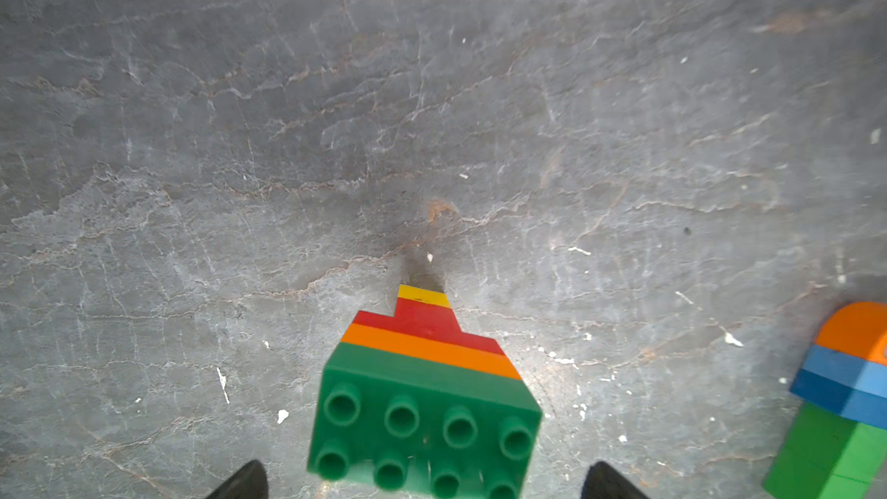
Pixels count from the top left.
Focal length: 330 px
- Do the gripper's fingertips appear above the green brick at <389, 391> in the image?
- No.
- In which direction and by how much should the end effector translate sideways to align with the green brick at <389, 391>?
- Around 1.0 centimetres to the left.
